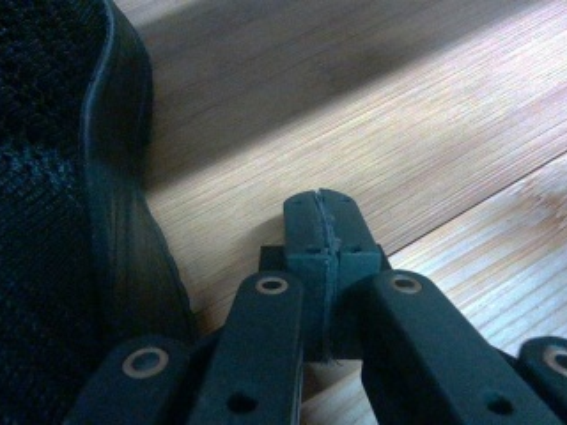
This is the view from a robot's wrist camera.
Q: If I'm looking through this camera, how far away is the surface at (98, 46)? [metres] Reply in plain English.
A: The surface at (98, 46) lies at roughly 0.118 metres from the camera.
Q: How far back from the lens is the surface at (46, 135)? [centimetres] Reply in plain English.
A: The estimated depth of the surface at (46, 135) from the camera is 8.6 centimetres.
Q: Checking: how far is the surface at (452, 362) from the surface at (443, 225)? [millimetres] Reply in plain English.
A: Measured point to point, the surface at (452, 362) and the surface at (443, 225) are 71 millimetres apart.
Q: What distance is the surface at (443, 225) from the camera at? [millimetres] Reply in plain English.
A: The z-distance from the camera to the surface at (443, 225) is 115 millimetres.
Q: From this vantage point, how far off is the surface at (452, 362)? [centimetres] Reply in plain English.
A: The surface at (452, 362) appears at a camera distance of 5.1 centimetres.
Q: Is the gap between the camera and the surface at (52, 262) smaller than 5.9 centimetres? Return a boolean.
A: false
